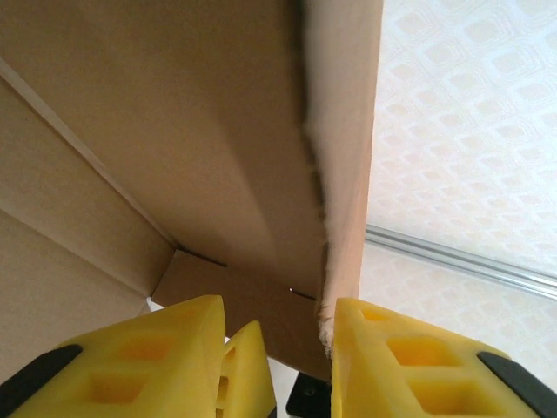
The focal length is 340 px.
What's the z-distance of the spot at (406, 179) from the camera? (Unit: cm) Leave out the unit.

60.1

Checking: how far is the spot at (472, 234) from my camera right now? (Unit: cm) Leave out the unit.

65.7

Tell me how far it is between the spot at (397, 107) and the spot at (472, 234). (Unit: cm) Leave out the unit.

33.9

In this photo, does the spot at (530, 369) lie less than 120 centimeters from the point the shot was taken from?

yes

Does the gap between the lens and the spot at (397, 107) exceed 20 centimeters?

yes

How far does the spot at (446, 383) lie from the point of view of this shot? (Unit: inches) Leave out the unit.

2.2

